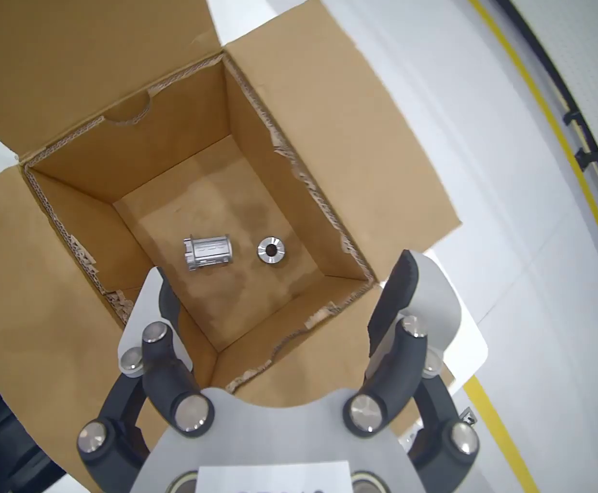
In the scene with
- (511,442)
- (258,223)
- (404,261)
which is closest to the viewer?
(404,261)

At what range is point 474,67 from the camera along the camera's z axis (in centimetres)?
136.6

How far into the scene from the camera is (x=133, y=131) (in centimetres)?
24.6

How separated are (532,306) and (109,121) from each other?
1990 millimetres

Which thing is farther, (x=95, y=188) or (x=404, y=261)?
(x=95, y=188)

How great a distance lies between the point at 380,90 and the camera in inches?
9.89

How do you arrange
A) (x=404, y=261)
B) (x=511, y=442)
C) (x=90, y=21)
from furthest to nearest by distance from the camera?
(x=511, y=442)
(x=90, y=21)
(x=404, y=261)

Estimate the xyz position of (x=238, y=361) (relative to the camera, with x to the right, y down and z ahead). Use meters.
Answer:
(-0.072, 0.138, 0.273)

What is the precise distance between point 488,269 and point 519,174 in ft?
2.16

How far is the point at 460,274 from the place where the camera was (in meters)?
1.23

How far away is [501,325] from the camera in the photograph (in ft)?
4.17

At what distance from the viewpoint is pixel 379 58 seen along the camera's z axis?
1.22 metres

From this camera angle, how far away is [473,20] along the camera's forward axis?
4.594 ft

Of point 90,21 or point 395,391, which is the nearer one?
point 395,391

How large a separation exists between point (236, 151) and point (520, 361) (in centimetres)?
183.3

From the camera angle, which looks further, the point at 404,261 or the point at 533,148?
the point at 533,148

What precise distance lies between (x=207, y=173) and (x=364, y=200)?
25.1 cm

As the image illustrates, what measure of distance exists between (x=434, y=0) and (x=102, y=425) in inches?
89.97

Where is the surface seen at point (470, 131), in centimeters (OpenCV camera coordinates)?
(100.6, -66.7, 131.9)

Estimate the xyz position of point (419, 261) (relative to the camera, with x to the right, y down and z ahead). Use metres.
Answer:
(0.045, 0.006, 0.089)

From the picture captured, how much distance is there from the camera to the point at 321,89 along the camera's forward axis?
0.24 metres

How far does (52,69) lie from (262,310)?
1.196ft

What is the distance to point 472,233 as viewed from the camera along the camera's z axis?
4.172 feet
